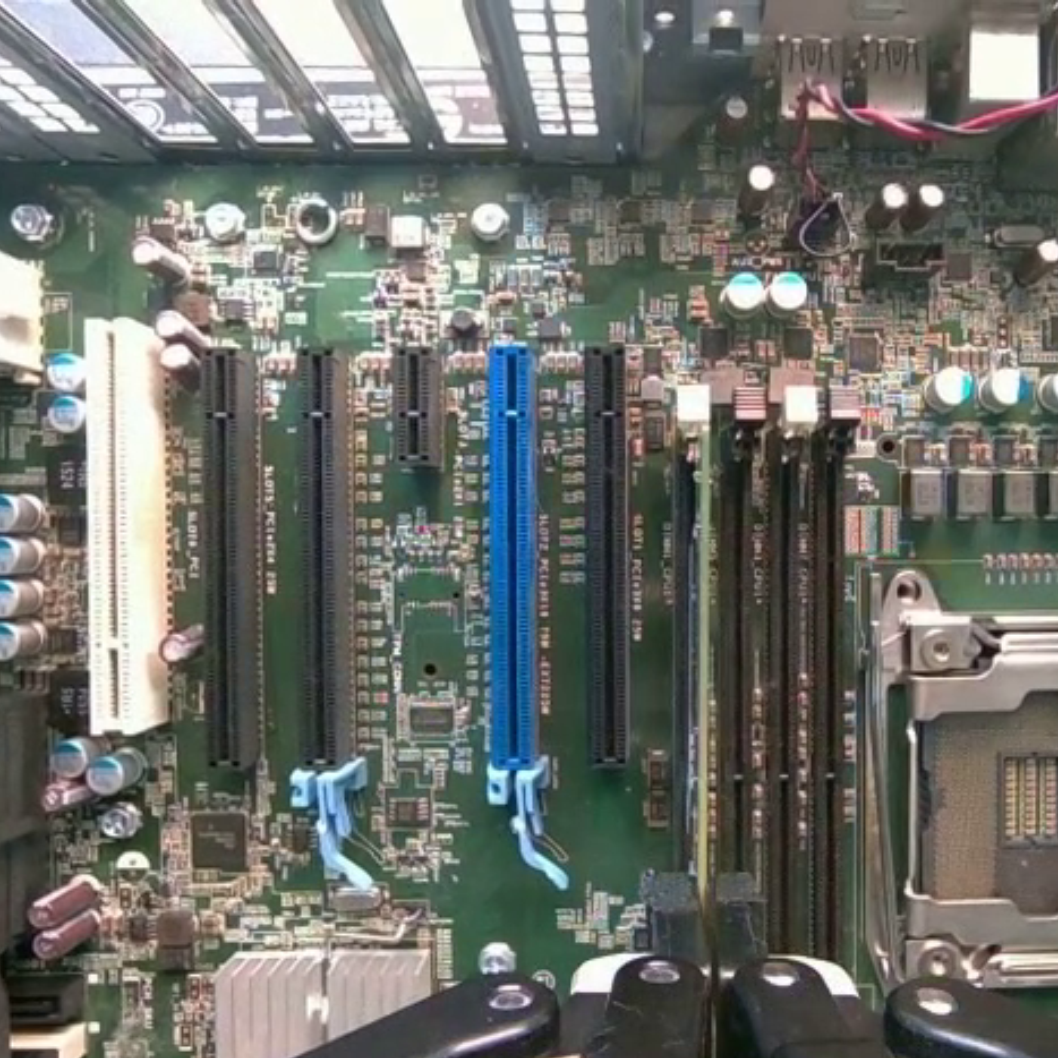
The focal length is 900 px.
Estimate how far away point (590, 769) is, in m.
0.202
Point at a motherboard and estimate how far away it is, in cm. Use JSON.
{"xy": [538, 565], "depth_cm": 20.1}
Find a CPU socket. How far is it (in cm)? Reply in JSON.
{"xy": [1031, 794], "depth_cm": 20.2}
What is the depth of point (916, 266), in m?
0.194
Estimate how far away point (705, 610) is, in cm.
19.6
